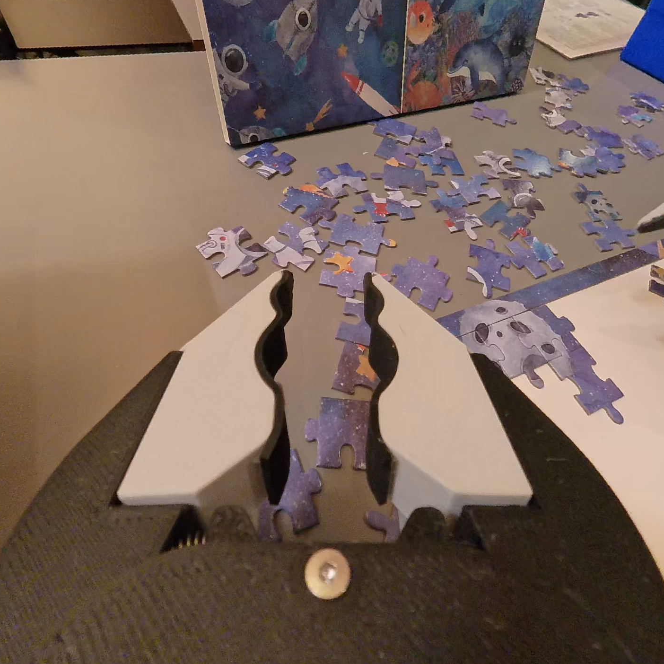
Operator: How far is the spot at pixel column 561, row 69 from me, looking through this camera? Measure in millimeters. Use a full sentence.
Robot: The estimated depth of the spot at pixel column 561, row 69 from the camera is 407mm.
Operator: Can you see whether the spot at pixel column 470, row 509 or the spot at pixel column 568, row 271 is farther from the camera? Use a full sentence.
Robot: Ranking the spot at pixel column 470, row 509 and the spot at pixel column 568, row 271 by depth, the farther comes out as the spot at pixel column 568, row 271.
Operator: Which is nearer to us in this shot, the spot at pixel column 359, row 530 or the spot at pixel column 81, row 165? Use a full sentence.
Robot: Of the spot at pixel column 359, row 530 and the spot at pixel column 81, row 165, the shallower in depth is the spot at pixel column 359, row 530.
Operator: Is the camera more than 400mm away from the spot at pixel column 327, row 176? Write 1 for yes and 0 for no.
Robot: 0
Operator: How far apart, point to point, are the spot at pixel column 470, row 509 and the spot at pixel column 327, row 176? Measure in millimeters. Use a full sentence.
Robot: The 3D distance between the spot at pixel column 470, row 509 and the spot at pixel column 327, row 176 comes to 245mm.
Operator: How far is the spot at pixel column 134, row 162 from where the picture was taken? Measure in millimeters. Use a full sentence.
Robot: From where the picture was taken, the spot at pixel column 134, row 162 is about 245mm away.
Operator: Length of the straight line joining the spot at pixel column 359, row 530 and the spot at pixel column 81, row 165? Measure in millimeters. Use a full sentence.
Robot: The real-world distance between the spot at pixel column 359, row 530 and the spot at pixel column 81, row 165 is approximately 264mm.
